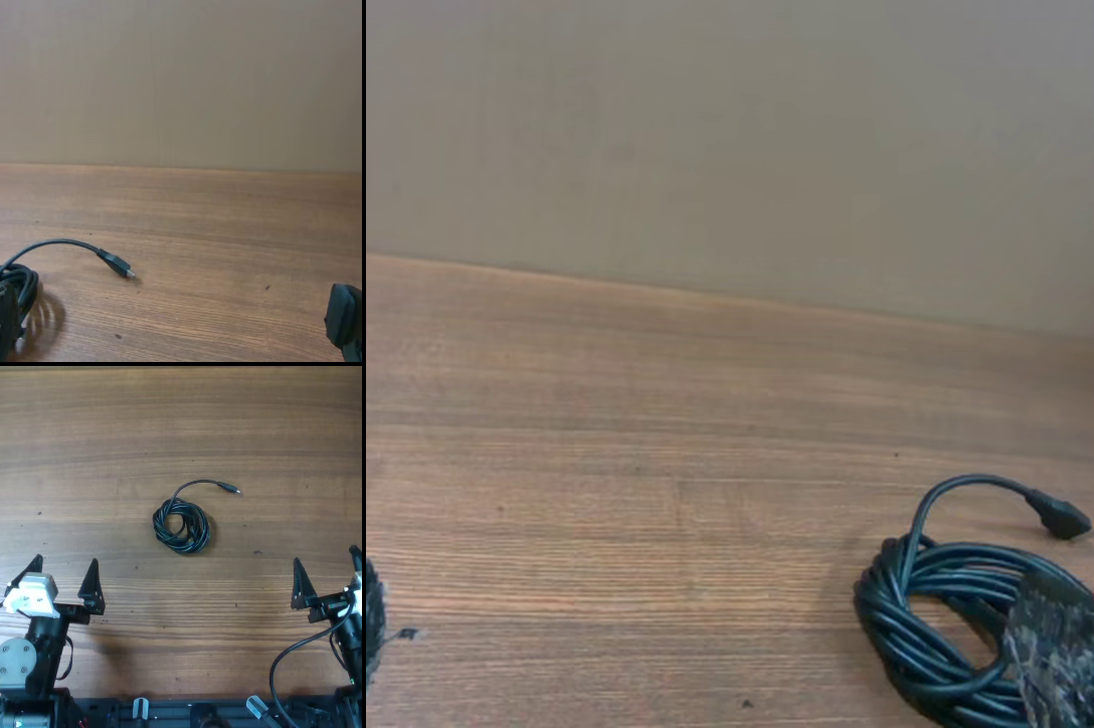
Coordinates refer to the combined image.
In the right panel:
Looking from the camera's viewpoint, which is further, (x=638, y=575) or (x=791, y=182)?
(x=791, y=182)

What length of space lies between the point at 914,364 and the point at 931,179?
17.7 cm

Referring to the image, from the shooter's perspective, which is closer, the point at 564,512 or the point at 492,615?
the point at 492,615

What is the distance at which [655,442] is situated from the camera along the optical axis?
41.7 centimetres

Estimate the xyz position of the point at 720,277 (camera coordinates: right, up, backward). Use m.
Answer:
(-0.010, 0.083, -0.638)

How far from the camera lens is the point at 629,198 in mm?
584

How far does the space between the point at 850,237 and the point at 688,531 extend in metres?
0.382

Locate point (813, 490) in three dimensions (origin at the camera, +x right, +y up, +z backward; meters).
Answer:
(0.051, -0.078, -0.408)

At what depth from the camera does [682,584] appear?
322mm

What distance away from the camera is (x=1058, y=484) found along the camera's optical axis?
477mm

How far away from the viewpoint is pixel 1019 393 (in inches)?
23.40

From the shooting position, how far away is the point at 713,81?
0.545 meters

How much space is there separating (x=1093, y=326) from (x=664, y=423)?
550 mm

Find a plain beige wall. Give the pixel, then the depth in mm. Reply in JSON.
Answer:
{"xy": [704, 122], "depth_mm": 561}

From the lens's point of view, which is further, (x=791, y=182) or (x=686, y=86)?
(x=791, y=182)

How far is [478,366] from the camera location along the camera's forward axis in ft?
1.463

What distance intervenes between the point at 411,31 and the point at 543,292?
222 millimetres

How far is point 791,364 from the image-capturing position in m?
0.547
